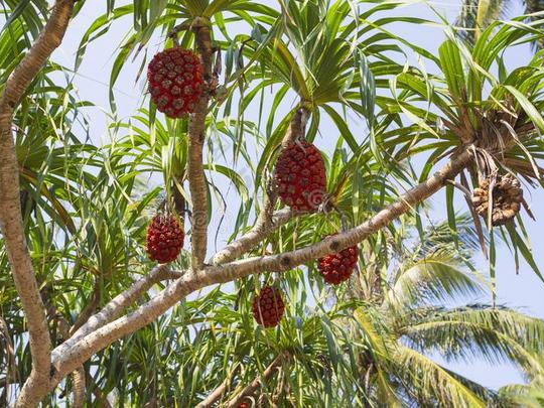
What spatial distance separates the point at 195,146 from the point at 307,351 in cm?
173

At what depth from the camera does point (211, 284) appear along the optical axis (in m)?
2.45

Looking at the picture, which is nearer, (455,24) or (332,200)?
(332,200)

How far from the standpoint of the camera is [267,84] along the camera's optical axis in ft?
8.42

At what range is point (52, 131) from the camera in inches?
110

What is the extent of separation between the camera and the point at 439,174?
2.39 metres

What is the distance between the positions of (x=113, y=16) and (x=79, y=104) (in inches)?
25.7

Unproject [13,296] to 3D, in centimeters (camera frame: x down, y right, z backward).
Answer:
(39, -109, -339)

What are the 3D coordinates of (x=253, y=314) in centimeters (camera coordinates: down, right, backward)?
(46, -8, -336)

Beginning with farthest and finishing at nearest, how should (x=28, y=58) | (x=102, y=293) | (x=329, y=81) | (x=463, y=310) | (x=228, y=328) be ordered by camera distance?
1. (x=463, y=310)
2. (x=228, y=328)
3. (x=102, y=293)
4. (x=329, y=81)
5. (x=28, y=58)

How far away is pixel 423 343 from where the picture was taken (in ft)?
37.9

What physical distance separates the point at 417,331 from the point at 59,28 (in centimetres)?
1016

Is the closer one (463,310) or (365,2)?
(365,2)

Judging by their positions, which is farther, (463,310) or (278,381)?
(463,310)

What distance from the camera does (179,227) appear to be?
2.70 metres

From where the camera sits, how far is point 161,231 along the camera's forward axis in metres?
2.67

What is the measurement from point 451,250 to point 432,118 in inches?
305

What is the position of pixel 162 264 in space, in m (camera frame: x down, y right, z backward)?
(0.21, -0.39, -2.85)

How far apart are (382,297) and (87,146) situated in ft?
25.3

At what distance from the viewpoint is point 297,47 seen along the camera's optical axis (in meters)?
2.01

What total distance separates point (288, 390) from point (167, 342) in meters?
0.59

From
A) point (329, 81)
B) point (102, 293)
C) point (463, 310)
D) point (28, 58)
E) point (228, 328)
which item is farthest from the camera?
point (463, 310)

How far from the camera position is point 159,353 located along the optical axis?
3355mm
